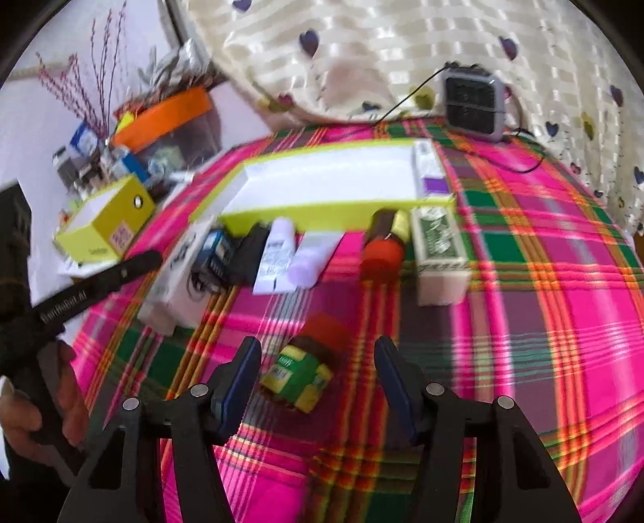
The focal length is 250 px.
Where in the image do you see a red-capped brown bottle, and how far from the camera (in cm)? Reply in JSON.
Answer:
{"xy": [382, 246], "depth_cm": 16.2}

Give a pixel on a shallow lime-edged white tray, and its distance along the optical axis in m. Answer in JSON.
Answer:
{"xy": [306, 213], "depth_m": 0.215}

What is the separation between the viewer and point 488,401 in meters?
0.10

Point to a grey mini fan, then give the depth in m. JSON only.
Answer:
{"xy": [475, 105], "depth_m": 0.277}

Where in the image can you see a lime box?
(105,217)

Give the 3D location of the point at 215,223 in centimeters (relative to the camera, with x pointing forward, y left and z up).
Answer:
(22.1, 10.1, 5.2)

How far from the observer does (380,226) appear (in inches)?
6.86

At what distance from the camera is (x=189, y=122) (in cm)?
47.9

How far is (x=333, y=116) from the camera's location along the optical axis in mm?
441

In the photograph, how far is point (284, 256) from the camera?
0.20 m

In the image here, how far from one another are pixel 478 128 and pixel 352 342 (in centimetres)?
41.5

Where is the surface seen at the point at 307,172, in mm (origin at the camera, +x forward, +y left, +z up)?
(325, 18, 146)

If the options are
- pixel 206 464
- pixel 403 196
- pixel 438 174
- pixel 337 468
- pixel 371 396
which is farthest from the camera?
pixel 403 196

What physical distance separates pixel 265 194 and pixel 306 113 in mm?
276

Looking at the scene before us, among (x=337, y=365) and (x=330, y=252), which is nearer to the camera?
(x=337, y=365)

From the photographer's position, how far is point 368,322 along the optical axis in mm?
159

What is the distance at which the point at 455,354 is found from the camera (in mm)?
128

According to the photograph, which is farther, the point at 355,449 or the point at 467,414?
the point at 355,449

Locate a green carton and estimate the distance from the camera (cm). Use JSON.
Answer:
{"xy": [439, 250], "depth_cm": 14.3}

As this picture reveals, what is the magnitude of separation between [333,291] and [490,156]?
1.072 ft

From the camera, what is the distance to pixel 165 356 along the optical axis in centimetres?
17.7

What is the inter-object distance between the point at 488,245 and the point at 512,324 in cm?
7.6
